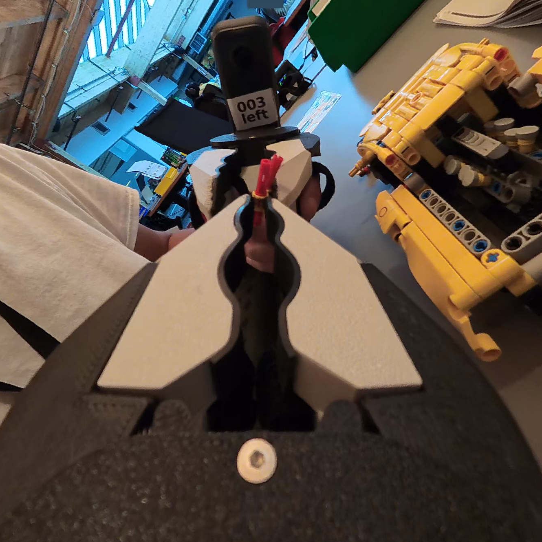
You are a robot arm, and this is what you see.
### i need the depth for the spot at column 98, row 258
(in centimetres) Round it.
Close to 36 centimetres.

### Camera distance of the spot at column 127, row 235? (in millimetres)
Roughly 438 millimetres from the viewpoint.

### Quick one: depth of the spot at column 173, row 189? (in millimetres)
That's 3526 millimetres.

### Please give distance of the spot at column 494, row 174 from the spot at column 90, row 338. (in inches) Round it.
approx 7 inches

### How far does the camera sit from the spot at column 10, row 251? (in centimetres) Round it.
Roughly 31 centimetres from the viewpoint.

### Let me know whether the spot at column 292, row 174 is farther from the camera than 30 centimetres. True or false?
false

